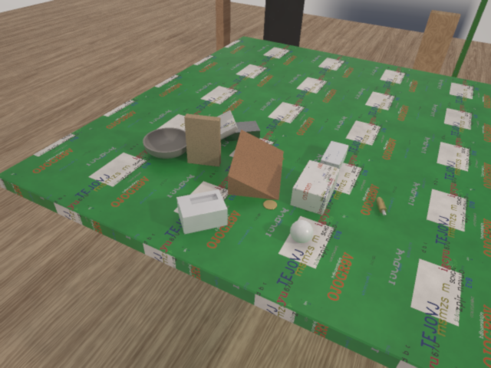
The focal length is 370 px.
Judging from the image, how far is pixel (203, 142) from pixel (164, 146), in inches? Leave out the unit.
4.6
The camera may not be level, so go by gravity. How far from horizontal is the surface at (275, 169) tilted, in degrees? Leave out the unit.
25
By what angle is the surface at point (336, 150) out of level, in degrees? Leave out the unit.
0
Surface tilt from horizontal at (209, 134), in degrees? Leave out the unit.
90
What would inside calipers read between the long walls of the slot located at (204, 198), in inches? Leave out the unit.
0.6
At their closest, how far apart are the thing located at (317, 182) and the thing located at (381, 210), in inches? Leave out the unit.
2.9
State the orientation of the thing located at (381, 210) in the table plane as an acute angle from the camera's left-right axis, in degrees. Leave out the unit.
87
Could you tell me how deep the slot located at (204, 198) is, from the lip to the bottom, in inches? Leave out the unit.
0.2
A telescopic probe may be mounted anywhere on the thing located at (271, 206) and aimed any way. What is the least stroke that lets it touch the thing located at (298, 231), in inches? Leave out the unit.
2.4
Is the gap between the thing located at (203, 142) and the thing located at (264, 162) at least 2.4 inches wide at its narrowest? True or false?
false
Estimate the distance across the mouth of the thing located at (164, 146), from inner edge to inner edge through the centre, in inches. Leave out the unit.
3.4
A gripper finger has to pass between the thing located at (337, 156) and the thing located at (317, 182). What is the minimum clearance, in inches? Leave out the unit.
1.1
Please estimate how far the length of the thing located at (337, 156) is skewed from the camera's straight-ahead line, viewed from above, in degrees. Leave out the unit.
24
